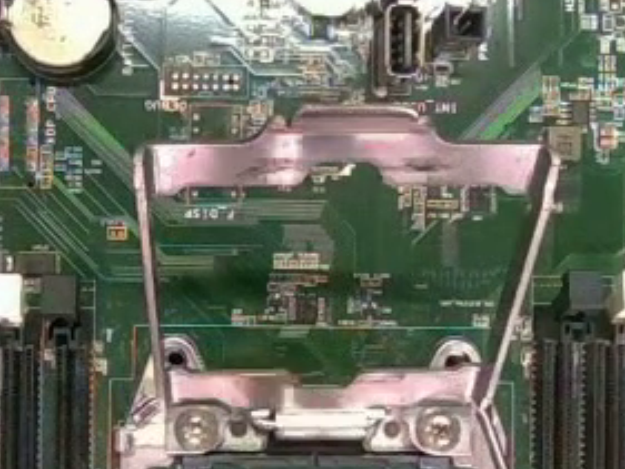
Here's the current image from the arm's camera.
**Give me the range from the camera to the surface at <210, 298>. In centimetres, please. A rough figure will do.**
17

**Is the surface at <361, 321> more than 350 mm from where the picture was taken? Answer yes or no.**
No.

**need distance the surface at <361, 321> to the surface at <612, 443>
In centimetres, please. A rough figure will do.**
6

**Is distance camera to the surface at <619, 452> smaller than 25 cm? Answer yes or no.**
Yes.

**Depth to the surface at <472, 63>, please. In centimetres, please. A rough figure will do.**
18

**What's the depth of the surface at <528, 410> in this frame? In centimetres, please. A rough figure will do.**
18

